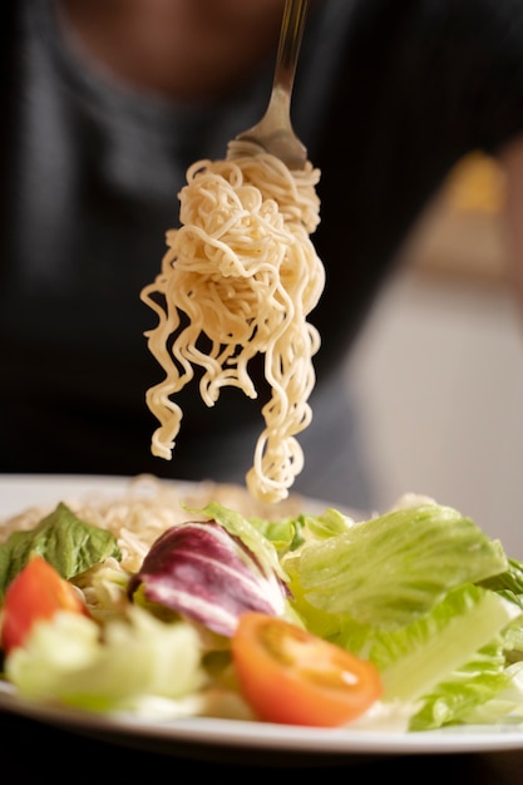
Compute the depth of the point at [437, 554] in camera coordinates. (in millimetres) Tell me briefly.
Answer: About 487 mm.
Compute the depth of the red tomato slice near [300, 675] in camera coordinates. (in millimetres) Tell me briefly.
Answer: About 442 mm.
Compute the depth of the green lettuce leaf near [394, 564] in camera coordinates. (in millimetres) Tell me briefly.
Answer: About 496 mm.
Compute the depth of the purple-tinged lettuce in camera coordinates. (in millimetres) Tell me briefly.
Answer: About 480 mm.
